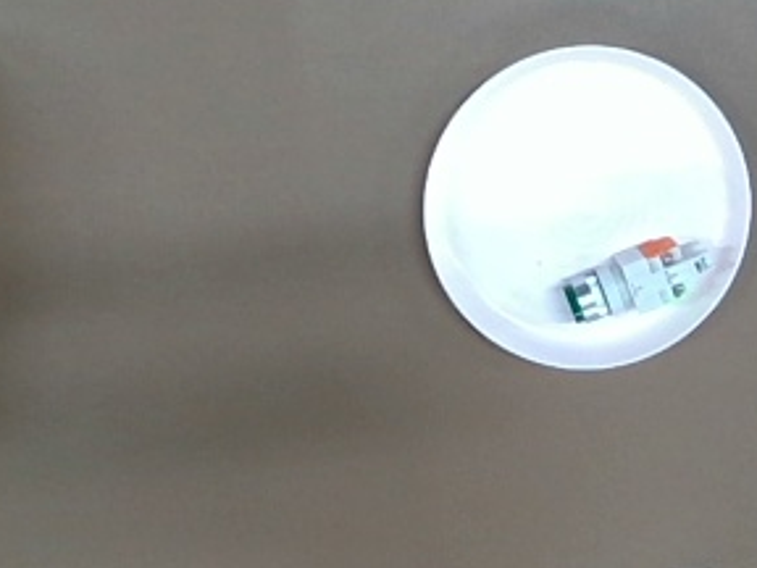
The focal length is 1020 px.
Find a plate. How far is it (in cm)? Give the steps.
Location: (590, 151)
Endpoints: (443, 280), (734, 134)
Span in pixels = √((734 − 443)² + (280 − 134)²) = 326 px
True span ≈ 18.6 cm
Depth = focal length × true span / span in pixels = 1020 × 18.6 / 326 = 58.2 cm
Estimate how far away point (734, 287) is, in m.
0.60
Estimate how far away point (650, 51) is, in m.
0.58
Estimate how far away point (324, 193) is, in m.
0.60
